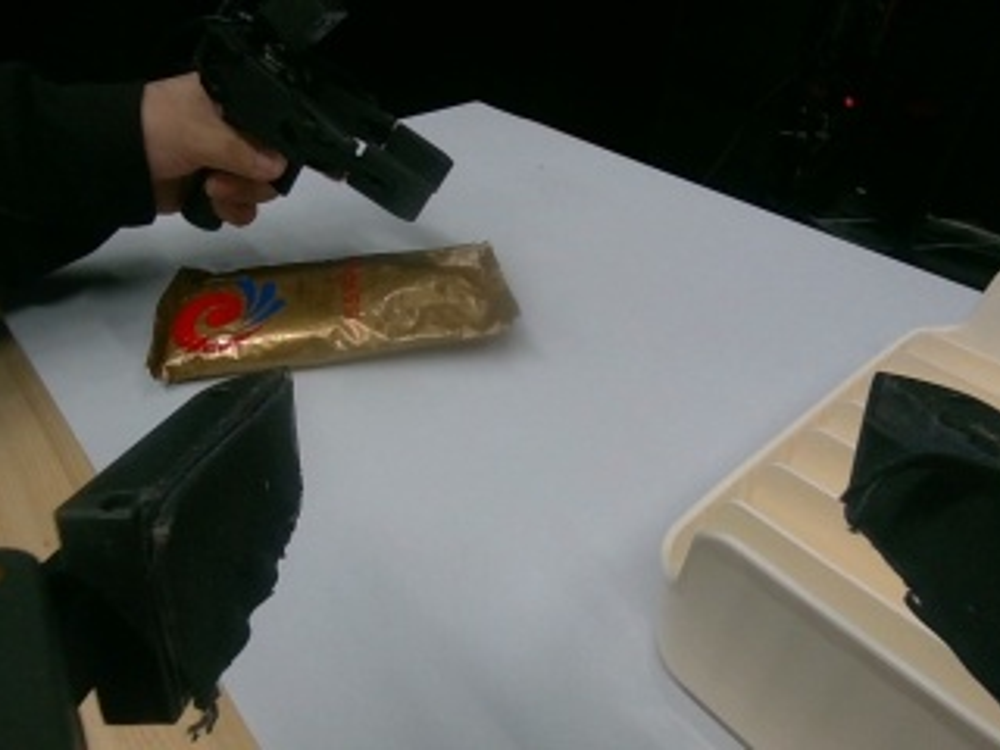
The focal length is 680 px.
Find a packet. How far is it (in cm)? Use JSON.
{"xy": [314, 314], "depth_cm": 36.6}
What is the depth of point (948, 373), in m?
0.28
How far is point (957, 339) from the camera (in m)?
0.32
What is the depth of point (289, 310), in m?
0.37
